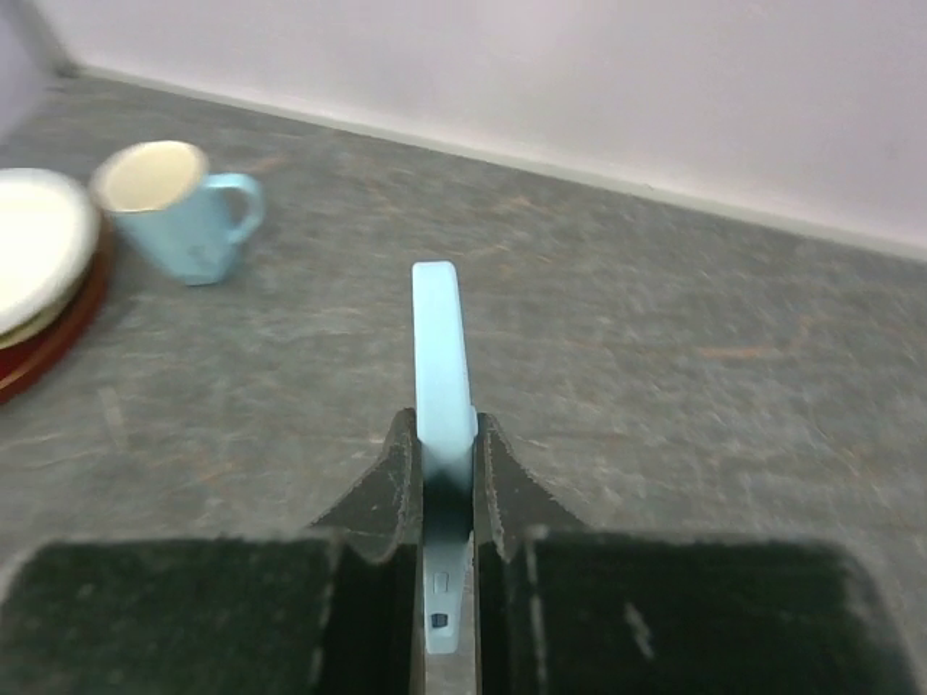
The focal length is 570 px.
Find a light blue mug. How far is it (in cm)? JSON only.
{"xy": [160, 191], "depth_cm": 46.8}
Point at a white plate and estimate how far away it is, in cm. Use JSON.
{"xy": [49, 225], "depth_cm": 51.0}
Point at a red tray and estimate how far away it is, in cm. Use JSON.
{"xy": [31, 358], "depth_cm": 47.2}
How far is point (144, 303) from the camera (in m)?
0.526
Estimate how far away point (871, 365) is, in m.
0.464
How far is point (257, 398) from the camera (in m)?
0.468
